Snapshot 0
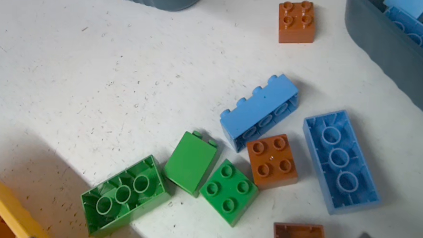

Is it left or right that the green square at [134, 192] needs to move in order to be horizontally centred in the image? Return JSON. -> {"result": "right"}
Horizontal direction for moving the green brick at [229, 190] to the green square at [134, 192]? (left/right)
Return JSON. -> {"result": "left"}
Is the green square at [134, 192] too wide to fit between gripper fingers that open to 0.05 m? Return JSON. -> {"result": false}
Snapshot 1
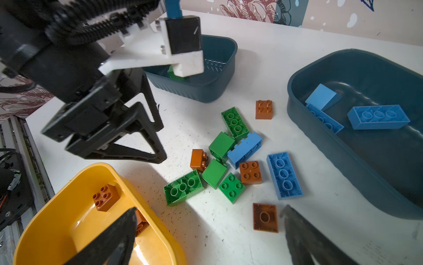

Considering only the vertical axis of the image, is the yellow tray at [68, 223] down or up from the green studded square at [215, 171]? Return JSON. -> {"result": "down"}
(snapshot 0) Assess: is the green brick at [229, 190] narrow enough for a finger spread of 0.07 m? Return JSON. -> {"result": true}
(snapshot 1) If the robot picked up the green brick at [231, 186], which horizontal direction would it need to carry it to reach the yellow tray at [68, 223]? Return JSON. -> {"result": "left"}
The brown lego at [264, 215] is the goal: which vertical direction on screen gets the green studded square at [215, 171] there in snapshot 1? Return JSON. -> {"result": "down"}
